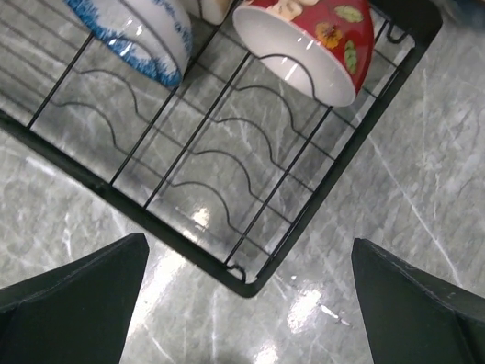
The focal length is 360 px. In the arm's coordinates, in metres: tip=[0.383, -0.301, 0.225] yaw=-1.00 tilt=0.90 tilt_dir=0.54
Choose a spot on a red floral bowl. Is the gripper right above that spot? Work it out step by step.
Red floral bowl: pixel (306, 27)
Spot straight below the gripper: (250, 224)
Offset right in the image ≈ 0.034 m
Offset up in the image ≈ 0.131 m
Image right, in the arm's axes = (cos(yaw), sin(yaw)) = (cos(-1.00), sin(-1.00)) = (0.540, -0.841)
Image up, in the arm's axes = (-sin(yaw), cos(yaw)) = (0.841, 0.540)
Move = offset right × image right + offset up × image up = 0.034 × (0.540, -0.841) + 0.131 × (0.841, 0.540) = (0.129, 0.042) m
Target = tip + move = (0.383, -0.301) + (0.129, 0.042) = (0.512, -0.259) m
Length of the move = √(0.129² + 0.042²) = 0.136 m
Lined up (within 0.02 m)? 0.136 ≥ 0.02, so no
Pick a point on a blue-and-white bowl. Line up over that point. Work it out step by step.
Blue-and-white bowl: pixel (137, 16)
Spot straight below the gripper: (250, 224)
Offset right in the image ≈ -0.075 m
Offset up in the image ≈ 0.140 m
Image right, in the arm's axes = (cos(yaw), sin(yaw)) = (cos(-1.00), sin(-1.00)) = (0.540, -0.841)
Image up, in the arm's axes = (-sin(yaw), cos(yaw)) = (0.841, 0.540)
Move = offset right × image right + offset up × image up = -0.075 × (0.540, -0.841) + 0.140 × (0.841, 0.540) = (0.077, 0.139) m
Target = tip + move = (0.383, -0.301) + (0.077, 0.139) = (0.460, -0.162) m
Length of the move = √(0.077² + 0.139²) = 0.159 m
Lined up before moving (within 0.02 m)? 0.159 ≥ 0.02, so no
